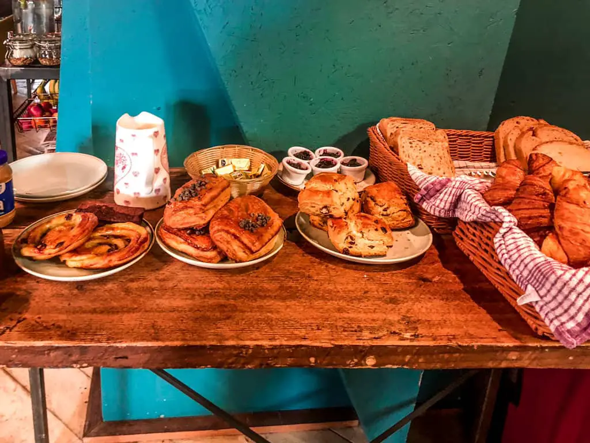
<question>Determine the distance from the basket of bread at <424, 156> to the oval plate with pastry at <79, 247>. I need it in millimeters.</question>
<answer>about 635 millimeters</answer>
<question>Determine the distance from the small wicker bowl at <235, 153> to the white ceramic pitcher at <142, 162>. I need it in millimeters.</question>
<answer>about 222 millimeters</answer>
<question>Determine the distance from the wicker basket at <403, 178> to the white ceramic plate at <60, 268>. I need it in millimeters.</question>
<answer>about 616 millimeters</answer>
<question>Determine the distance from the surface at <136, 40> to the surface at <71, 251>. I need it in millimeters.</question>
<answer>about 516 millimeters</answer>
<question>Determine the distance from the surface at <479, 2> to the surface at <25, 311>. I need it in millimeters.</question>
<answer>about 1043 millimeters</answer>
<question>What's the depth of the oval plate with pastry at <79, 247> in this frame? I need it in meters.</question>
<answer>about 1.135 meters</answer>
